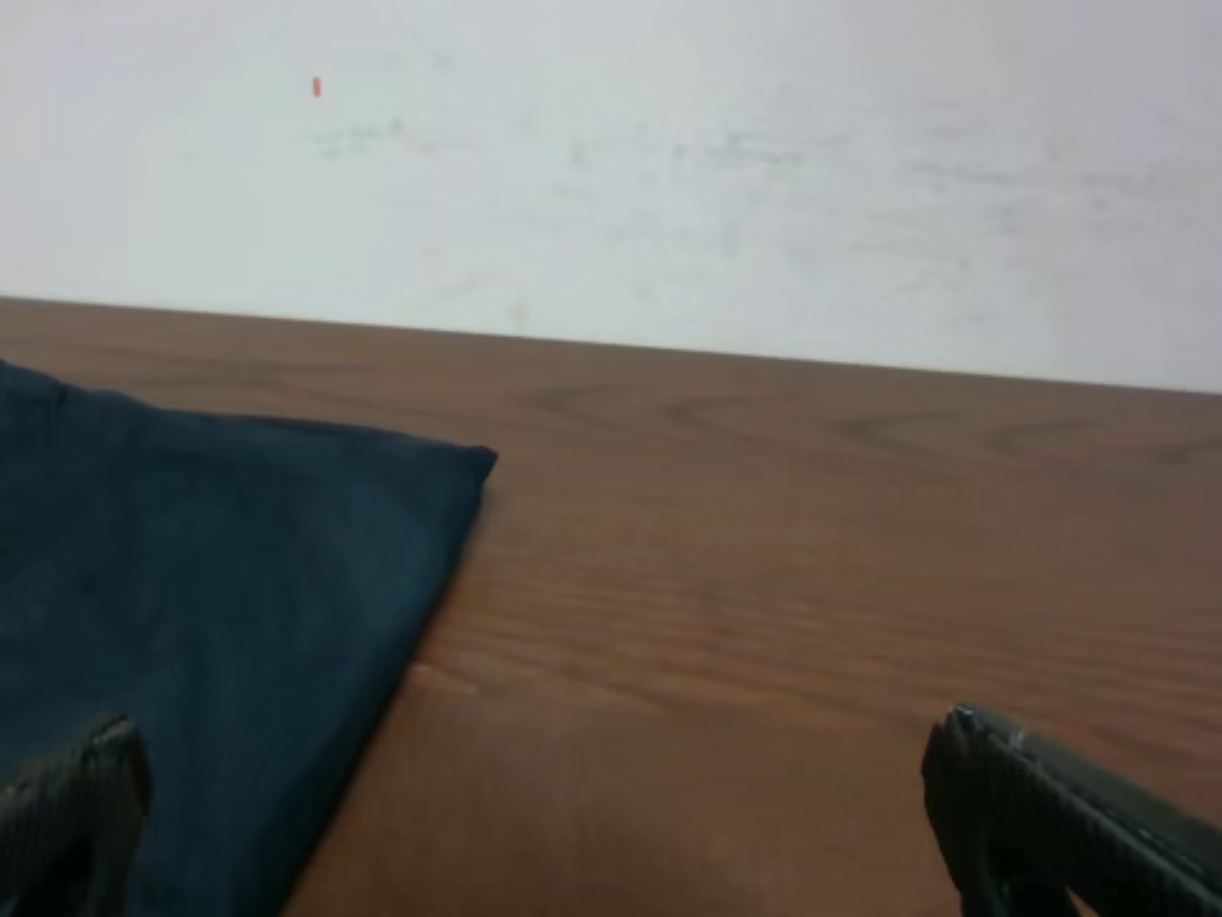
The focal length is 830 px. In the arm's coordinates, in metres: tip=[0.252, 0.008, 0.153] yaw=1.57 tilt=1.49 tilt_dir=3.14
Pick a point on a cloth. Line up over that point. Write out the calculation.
Cloth: at (113, 556)
Spot straight below the gripper: below the image
Offset right in the image ≈ -0.162 m
Offset up in the image ≈ 0.197 m
Image right, in the arm's axes = (cos(yaw), sin(yaw)) = (cos(1.57), sin(1.57)) = (0.001, 1.000)
Image up, in the arm's axes = (-sin(yaw), cos(yaw)) = (-1.000, 0.001)
Move = offset right · image right + offset up · image up = -0.162 · (0.001, 1.000) + 0.197 · (-1.000, 0.001) = (-0.197, -0.162) m
Goal = tip + move = (0.252, 0.008) + (-0.197, -0.162) = (0.055, -0.154) m
Length of the move = √((-0.197)² + (-0.162)²) = 0.255 m
Lined up before the move (within 0.02 m)? 0.255 ≥ 0.02, so no
